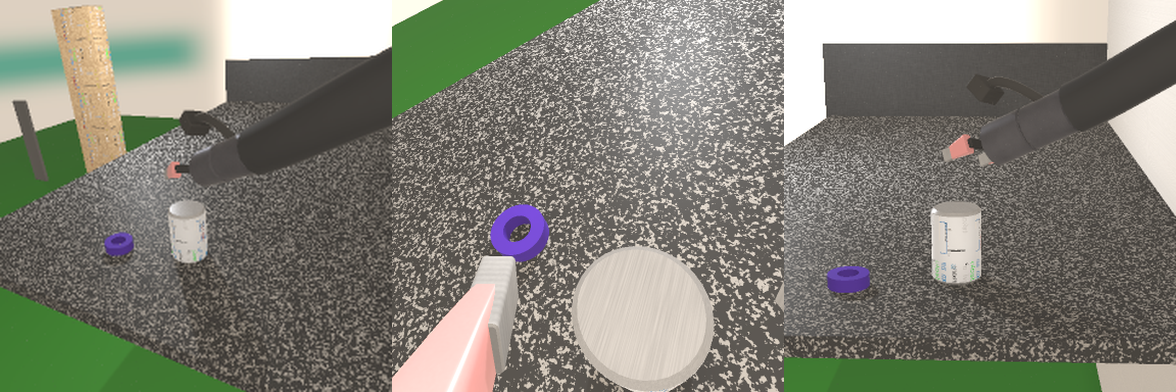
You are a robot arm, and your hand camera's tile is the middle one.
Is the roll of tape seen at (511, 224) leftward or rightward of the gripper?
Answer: left
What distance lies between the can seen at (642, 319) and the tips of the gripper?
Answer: 7.3cm
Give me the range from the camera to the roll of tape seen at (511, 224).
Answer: 32.8cm
